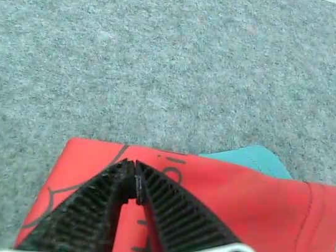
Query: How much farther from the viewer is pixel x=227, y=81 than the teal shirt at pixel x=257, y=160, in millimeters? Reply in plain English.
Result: Something like 48 mm.
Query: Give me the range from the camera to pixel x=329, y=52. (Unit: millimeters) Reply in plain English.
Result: Maybe 287 mm.
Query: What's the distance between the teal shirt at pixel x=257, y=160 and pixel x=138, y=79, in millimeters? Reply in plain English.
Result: 106 mm or so.
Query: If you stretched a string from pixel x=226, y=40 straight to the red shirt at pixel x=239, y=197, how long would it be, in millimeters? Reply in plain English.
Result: Best guess: 160 mm.
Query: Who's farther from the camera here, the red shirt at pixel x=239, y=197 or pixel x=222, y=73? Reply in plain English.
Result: The farther one is pixel x=222, y=73.
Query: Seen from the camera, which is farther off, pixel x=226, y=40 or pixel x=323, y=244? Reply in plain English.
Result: Pixel x=226, y=40.
